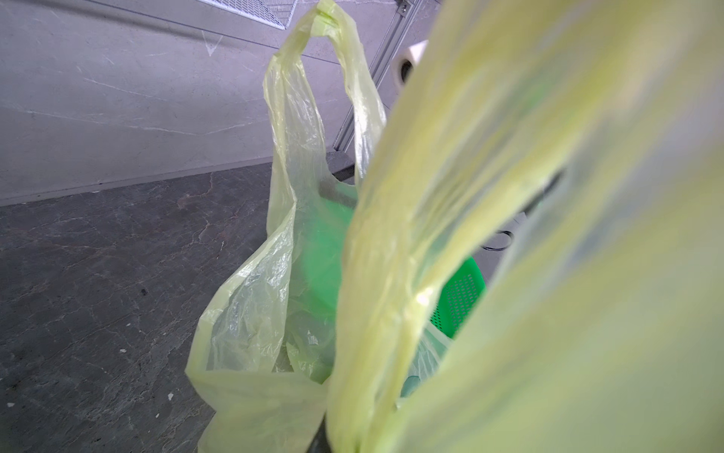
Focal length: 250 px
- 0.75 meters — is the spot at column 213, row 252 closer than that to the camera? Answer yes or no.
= Yes.
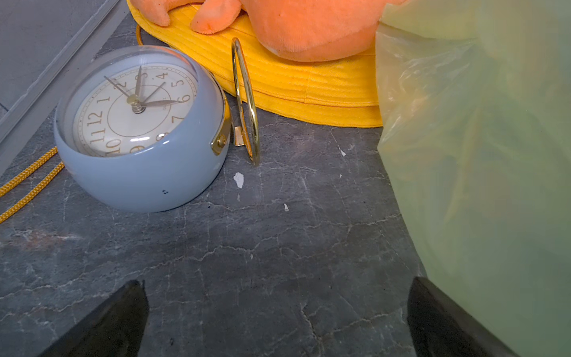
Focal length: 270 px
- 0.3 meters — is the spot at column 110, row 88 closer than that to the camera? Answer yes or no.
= Yes.
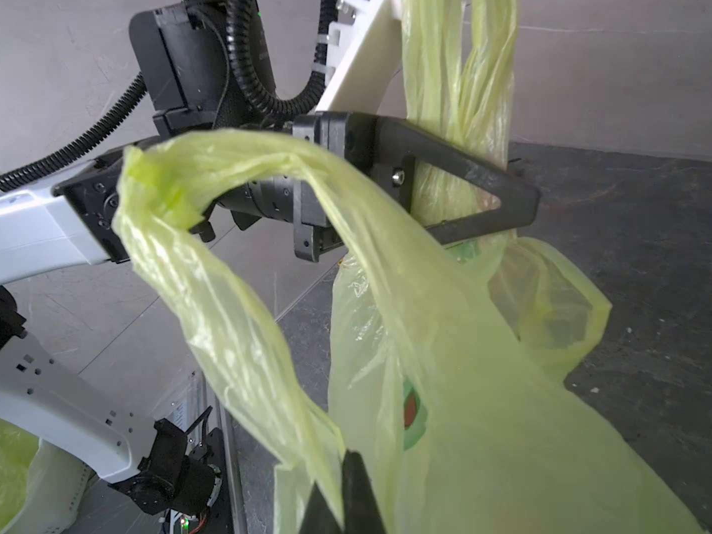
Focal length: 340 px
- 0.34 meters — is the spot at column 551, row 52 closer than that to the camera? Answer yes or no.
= No.
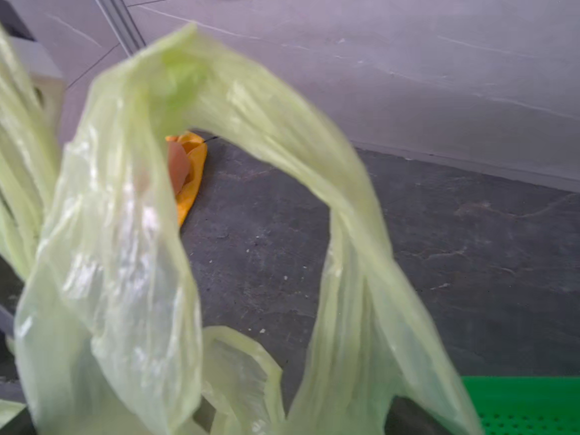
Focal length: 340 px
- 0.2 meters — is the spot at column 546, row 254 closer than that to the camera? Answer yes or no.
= No.
